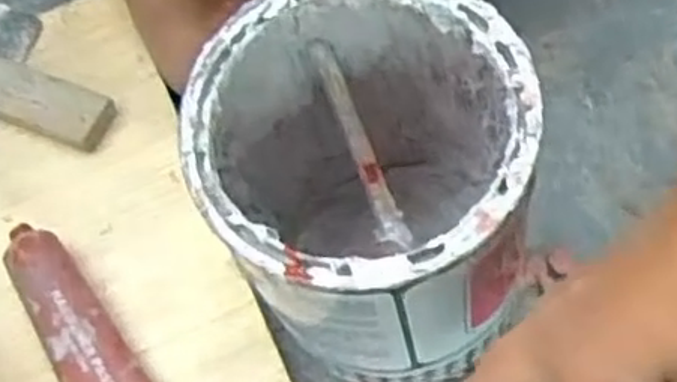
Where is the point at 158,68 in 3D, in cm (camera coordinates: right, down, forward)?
(-12.2, -8.3, 65.9)

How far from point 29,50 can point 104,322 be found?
0.23m

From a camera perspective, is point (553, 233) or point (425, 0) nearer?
point (425, 0)

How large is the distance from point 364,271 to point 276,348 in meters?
0.18

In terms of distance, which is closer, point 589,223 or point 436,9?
point 436,9

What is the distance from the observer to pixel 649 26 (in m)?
0.69

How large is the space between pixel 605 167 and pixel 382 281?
0.952 feet

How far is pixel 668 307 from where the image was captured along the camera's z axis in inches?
12.74

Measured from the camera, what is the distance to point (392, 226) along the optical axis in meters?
0.54

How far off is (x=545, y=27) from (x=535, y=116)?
28.1cm

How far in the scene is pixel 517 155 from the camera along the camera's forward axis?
420 millimetres

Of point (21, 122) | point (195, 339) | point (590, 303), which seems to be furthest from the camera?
point (21, 122)

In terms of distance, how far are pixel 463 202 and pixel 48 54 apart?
0.30m

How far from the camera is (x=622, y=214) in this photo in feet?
2.04

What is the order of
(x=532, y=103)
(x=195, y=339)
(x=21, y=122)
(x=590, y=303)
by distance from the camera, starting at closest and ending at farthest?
(x=590, y=303) → (x=532, y=103) → (x=195, y=339) → (x=21, y=122)

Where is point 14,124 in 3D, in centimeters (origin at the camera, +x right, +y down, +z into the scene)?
(-21.8, -4.5, 65.8)

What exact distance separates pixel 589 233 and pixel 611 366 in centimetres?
29.9

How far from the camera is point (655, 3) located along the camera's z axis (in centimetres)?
69.0

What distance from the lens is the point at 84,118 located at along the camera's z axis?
643 millimetres

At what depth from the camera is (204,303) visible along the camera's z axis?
59.3 cm

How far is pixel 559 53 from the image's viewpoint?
2.221 ft

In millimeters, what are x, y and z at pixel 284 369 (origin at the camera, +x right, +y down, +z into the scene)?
(-32, 106, 564)

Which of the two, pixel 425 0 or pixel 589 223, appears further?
pixel 589 223
